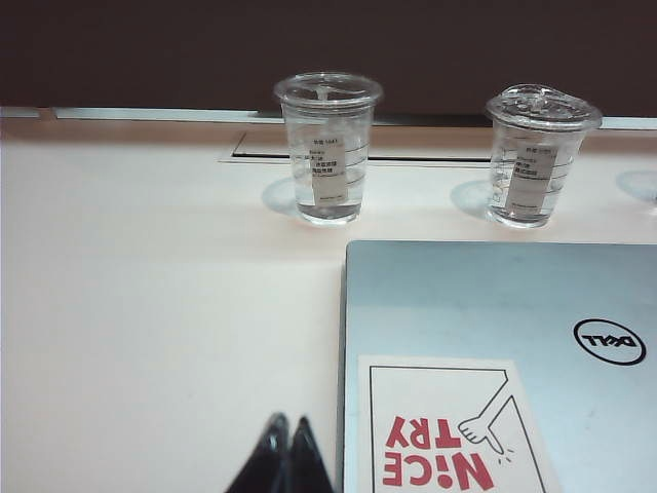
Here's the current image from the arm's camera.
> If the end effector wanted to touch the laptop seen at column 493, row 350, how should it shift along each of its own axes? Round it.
4 inches to the right; 4 inches down; 6 inches forward
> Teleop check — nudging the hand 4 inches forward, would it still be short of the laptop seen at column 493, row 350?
yep
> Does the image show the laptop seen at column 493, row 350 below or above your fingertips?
above
